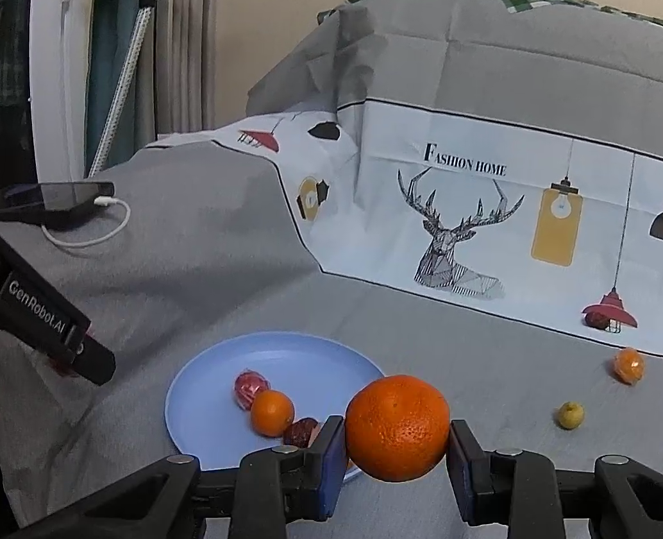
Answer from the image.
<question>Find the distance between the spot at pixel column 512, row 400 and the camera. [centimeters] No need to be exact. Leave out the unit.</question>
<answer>44</answer>
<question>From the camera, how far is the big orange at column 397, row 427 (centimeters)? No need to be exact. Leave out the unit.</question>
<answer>12</answer>
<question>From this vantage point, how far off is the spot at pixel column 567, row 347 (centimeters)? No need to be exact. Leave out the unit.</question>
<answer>52</answer>
